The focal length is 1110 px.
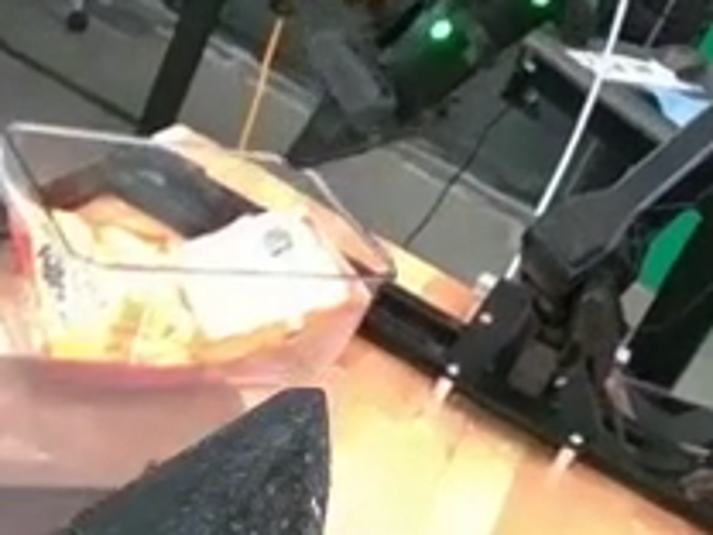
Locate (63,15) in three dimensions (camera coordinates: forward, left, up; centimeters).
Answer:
(348.6, 88.3, 77.2)

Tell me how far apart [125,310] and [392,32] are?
0.23m

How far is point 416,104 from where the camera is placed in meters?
0.67

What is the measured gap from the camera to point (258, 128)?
3372 mm

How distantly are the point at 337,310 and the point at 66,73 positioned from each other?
8.482ft

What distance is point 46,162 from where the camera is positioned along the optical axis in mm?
724

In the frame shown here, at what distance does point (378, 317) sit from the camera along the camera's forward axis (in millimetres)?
891

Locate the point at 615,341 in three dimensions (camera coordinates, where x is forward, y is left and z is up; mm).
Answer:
(819, -195, -55)

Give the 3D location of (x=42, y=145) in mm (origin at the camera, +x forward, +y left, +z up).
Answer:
(722, 194, 77)

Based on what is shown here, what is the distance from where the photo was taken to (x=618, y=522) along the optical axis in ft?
2.62

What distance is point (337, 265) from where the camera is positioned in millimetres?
754

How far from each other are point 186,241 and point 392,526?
8.90 inches

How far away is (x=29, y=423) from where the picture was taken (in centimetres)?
57.1

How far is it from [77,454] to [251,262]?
17.7cm

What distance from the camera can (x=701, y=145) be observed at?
793 millimetres

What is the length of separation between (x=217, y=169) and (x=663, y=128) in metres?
0.63

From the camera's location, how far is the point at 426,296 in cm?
94.9
